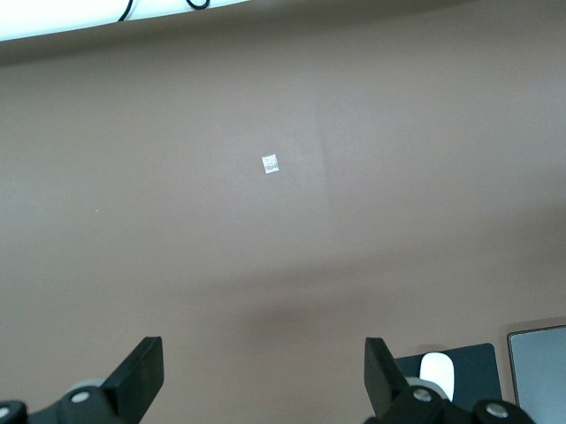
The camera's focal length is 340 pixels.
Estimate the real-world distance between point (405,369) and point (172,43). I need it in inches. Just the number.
27.9
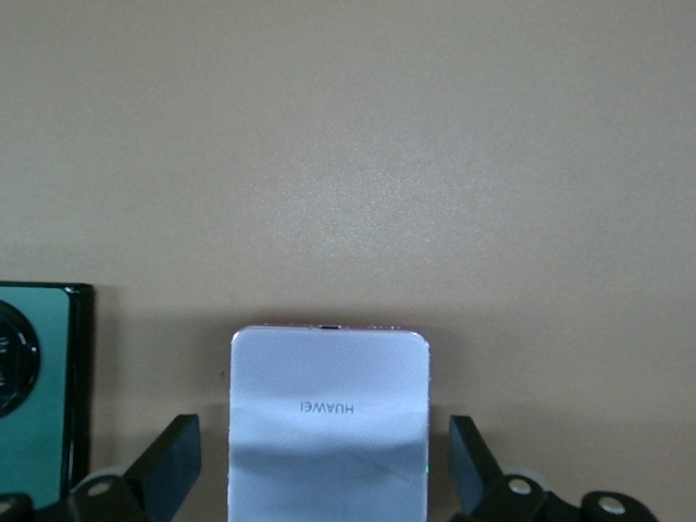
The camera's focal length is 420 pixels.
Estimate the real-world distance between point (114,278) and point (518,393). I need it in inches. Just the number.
6.7
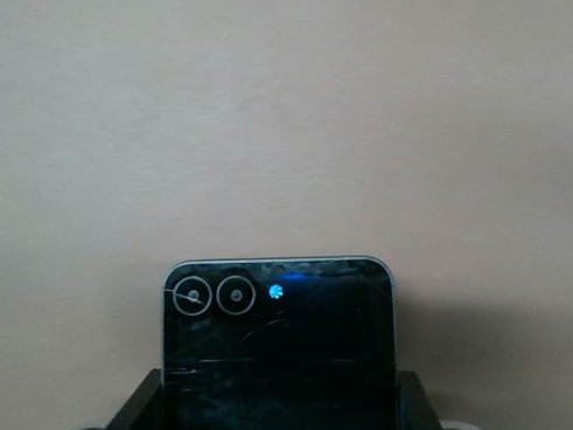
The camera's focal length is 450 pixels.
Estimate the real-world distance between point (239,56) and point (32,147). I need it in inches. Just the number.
3.6
